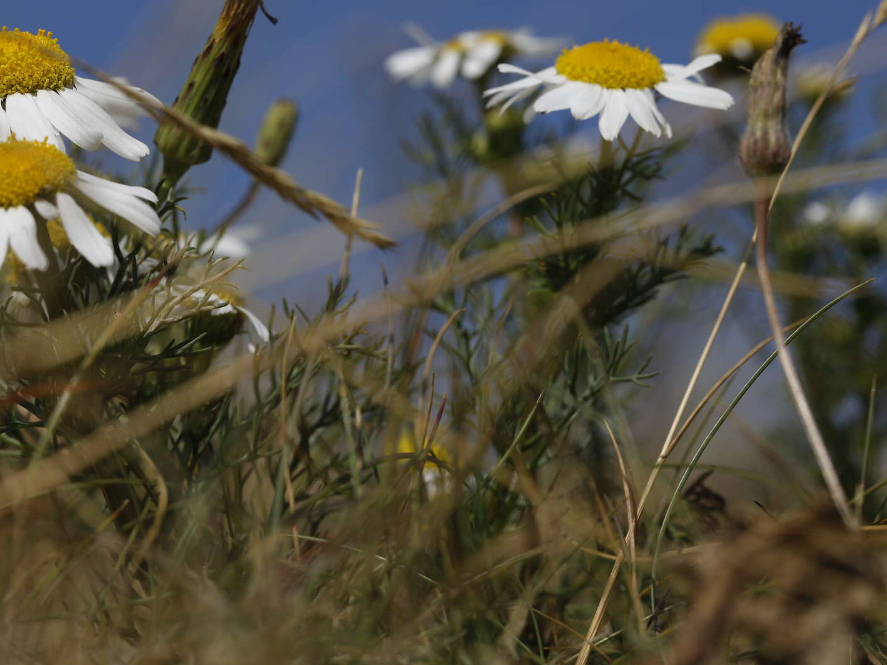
> Does the yellow disc floret near (x=7, y=65) or the out-of-focus white flower near (x=613, y=86) sit farther from the camera? Reply in plain English.
Farther: the out-of-focus white flower
> In terms of depth, which comes first from the camera: the thin dry straw near (x=856, y=40) or the white daisy flower near (x=15, y=214)? Reply in plain English.
Should be the white daisy flower.
